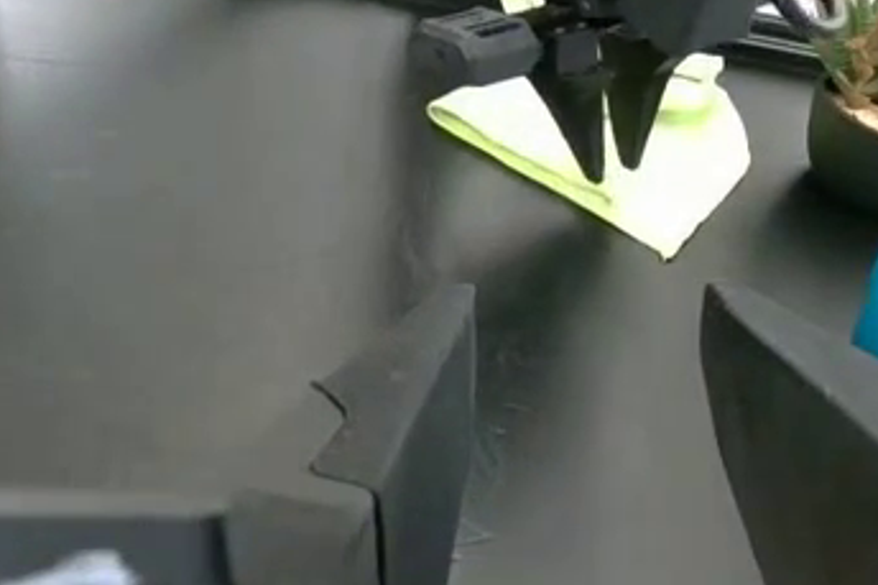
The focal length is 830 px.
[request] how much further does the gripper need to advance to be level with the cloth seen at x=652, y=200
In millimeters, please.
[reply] About 316 mm along the axis.
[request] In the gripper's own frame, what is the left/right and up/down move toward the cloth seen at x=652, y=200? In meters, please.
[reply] You'd move 0.066 m to the right and 0.113 m down.
